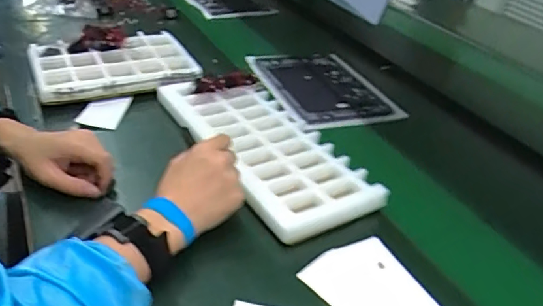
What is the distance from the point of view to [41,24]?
3.435 feet

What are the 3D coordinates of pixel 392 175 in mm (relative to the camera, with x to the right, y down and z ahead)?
(167, 31, 684)

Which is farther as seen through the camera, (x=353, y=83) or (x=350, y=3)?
(x=350, y=3)

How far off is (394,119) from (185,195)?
0.462m

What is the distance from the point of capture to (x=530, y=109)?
1891 mm

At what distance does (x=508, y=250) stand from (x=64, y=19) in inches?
38.27

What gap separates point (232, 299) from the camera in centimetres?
48.6

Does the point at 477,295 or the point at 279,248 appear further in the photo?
the point at 477,295

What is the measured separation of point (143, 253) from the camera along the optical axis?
0.474 metres

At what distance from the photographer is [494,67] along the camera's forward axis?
1.848m

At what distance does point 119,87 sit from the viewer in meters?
0.781

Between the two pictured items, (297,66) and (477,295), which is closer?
(477,295)

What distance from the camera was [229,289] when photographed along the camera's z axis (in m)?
0.495

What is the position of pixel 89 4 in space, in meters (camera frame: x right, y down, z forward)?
(-0.427, -0.348, 1.162)

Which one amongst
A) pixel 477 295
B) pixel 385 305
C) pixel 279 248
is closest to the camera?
pixel 385 305

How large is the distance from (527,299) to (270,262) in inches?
13.25

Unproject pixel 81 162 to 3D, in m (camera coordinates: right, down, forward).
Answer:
(-0.223, 0.011, 0.581)

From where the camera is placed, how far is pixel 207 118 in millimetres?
720

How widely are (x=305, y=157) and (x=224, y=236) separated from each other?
0.172 metres

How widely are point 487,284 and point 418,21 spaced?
3.987ft

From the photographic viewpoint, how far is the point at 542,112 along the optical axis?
6.160 ft

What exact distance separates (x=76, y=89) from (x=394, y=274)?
53.2cm

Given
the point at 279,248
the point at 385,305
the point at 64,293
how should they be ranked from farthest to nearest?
the point at 279,248
the point at 385,305
the point at 64,293
